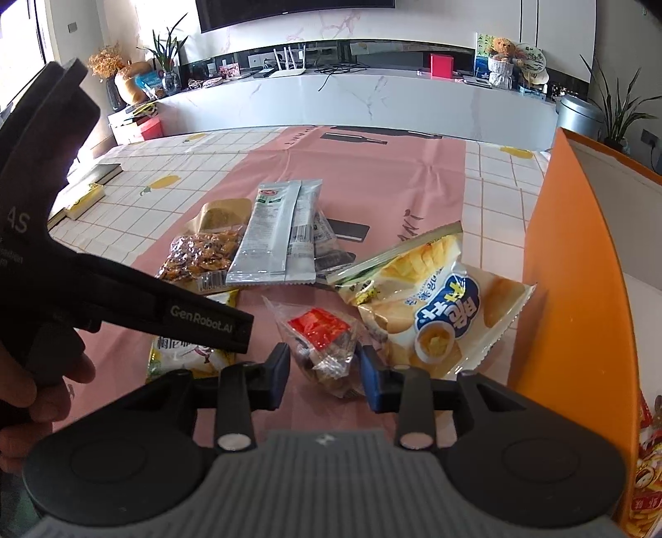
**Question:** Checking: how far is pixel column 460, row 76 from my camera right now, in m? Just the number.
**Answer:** 1.328

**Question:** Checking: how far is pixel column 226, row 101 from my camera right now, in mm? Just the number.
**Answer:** 1631

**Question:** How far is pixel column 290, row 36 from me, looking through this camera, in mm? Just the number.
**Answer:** 1447

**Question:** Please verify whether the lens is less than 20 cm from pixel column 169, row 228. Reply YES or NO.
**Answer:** NO

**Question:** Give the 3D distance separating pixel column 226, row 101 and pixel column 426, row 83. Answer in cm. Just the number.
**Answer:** 118.1

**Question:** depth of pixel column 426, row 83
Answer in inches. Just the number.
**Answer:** 50.7

